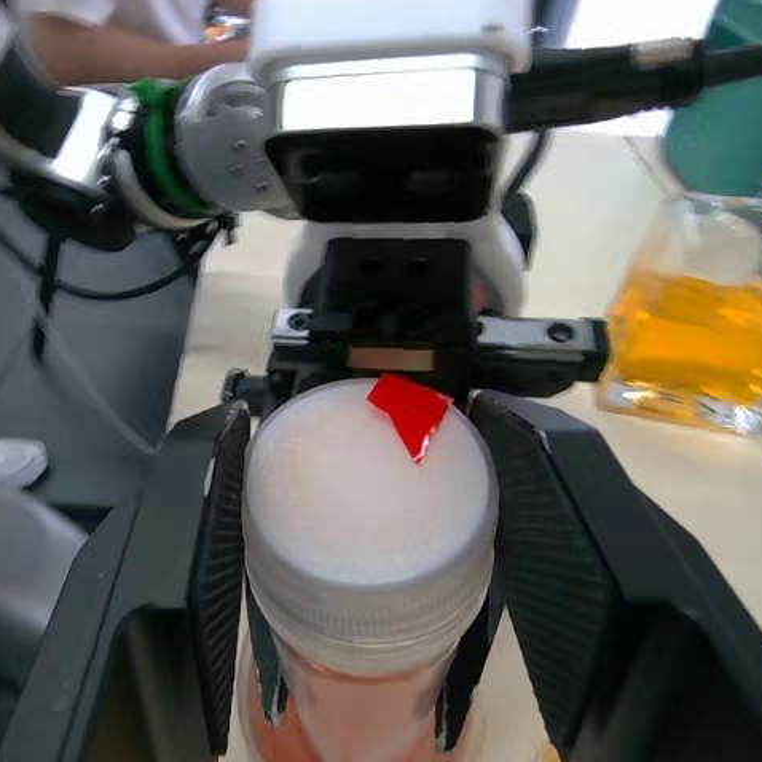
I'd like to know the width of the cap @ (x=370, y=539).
0.033 meters
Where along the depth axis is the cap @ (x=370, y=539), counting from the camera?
0.084 meters
